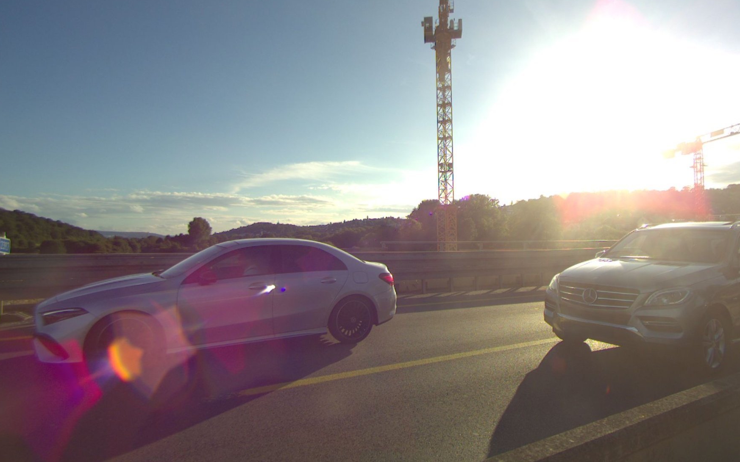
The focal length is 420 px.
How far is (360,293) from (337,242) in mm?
800

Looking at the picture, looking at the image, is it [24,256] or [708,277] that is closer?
[708,277]

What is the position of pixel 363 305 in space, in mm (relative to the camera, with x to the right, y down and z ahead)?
(-99, 1015, 5946)

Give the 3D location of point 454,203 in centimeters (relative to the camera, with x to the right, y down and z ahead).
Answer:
(1285, -405, 6297)

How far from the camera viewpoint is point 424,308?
6.36 metres

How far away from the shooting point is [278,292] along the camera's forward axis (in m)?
5.37

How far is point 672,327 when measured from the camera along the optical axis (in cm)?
514

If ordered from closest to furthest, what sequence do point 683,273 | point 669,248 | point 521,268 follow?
point 683,273 < point 669,248 < point 521,268

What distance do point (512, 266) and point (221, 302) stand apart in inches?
412

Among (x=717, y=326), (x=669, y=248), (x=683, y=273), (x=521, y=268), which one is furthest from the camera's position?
(x=521, y=268)

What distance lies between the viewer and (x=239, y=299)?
17.0 feet

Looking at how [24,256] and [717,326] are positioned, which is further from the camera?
[24,256]

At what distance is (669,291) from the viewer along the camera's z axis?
507cm

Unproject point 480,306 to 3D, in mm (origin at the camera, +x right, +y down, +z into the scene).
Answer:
(2338, 1546, 8777)

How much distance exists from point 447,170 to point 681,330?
59.5m

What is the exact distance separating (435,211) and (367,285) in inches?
2318

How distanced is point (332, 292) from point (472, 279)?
794 centimetres

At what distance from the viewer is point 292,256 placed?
5.85m

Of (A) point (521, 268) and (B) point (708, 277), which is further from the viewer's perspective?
(A) point (521, 268)

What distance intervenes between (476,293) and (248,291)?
730 centimetres

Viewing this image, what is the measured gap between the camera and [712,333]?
481cm

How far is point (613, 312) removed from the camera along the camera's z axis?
574cm

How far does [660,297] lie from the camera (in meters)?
5.15
